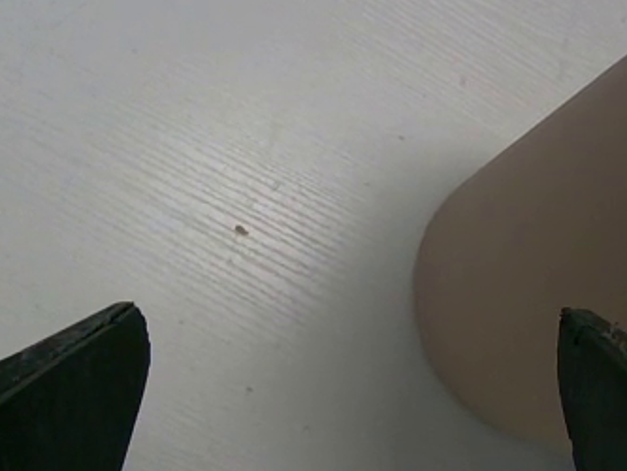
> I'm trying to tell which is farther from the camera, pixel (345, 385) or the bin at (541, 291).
pixel (345, 385)
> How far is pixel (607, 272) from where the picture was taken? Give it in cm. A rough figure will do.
21 cm
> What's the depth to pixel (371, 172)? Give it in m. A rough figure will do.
0.40 m
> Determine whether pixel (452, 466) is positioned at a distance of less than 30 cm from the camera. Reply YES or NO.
NO
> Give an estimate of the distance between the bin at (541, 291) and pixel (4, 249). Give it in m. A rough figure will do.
0.25 m
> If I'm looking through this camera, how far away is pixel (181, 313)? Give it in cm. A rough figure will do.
37 cm
